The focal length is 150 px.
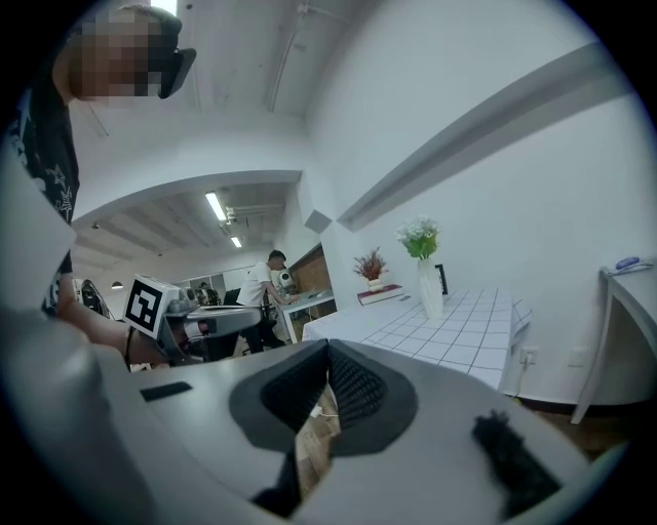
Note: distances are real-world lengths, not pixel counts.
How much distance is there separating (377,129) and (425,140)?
375mm

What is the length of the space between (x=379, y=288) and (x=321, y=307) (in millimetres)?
1882

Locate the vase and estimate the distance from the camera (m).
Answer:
[430,288], 0.499 m

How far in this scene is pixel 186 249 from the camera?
432.1 cm

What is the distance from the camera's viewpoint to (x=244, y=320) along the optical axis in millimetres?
195

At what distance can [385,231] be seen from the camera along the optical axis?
113.7 cm

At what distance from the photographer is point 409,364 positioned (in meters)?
0.07

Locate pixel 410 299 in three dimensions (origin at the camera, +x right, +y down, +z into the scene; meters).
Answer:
(0.491, 0.238, 0.870)

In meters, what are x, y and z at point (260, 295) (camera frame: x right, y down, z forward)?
(-0.847, 0.422, 1.756)

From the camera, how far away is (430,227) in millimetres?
450

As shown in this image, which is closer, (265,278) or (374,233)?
(374,233)

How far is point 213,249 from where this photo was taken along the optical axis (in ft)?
15.70

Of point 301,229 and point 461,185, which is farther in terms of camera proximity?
point 301,229

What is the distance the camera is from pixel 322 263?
216.4 centimetres

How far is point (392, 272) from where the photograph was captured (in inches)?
45.15

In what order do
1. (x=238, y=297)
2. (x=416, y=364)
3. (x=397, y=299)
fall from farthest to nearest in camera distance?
(x=238, y=297) > (x=397, y=299) > (x=416, y=364)

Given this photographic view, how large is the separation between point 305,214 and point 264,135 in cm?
92.3

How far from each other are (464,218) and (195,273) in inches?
262.65
